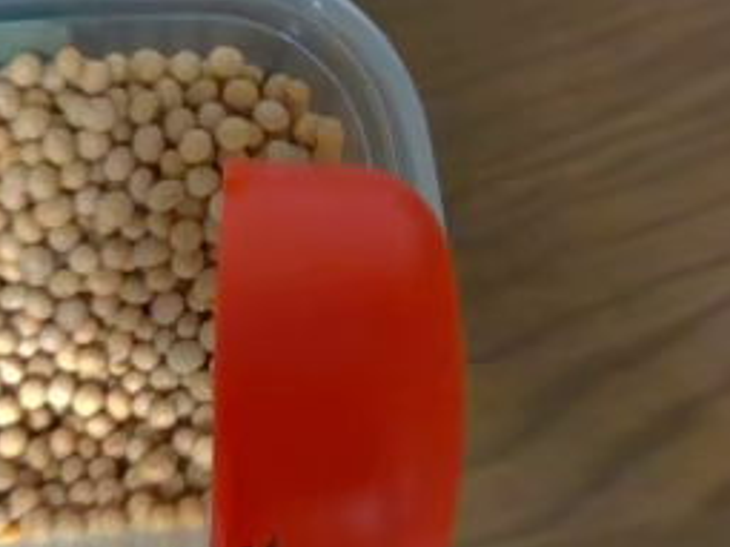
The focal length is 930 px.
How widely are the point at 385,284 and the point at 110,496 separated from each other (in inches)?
3.45

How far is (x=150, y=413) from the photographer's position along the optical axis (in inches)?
6.84

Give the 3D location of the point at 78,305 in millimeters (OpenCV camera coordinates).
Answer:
(-56, 6, 174)

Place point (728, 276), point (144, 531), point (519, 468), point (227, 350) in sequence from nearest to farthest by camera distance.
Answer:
point (227, 350), point (144, 531), point (519, 468), point (728, 276)

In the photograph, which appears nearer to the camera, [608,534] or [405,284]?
[405,284]

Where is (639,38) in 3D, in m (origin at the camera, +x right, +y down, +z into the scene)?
(0.074, -0.065, 0.279)

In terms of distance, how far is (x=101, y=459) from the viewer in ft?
0.57

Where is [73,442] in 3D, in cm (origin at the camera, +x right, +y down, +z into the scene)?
(-5.6, 3.3, 17.2)

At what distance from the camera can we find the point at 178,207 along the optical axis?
0.18 metres

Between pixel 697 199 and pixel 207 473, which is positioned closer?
pixel 207 473

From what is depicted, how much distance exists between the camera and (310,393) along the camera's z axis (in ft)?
0.35

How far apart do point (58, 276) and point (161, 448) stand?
0.127 ft

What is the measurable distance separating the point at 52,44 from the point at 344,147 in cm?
5.9

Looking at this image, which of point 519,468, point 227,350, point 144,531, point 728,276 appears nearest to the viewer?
point 227,350

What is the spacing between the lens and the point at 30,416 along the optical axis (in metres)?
0.17

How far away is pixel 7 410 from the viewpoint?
170 millimetres

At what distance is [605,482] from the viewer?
0.26 meters

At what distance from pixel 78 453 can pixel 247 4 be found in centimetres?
9.1

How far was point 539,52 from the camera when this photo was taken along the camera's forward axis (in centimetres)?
26.9

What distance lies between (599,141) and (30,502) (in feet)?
0.59

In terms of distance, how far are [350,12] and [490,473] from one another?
0.424 ft

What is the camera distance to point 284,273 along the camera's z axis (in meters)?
0.11

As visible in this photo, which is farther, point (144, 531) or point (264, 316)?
point (144, 531)
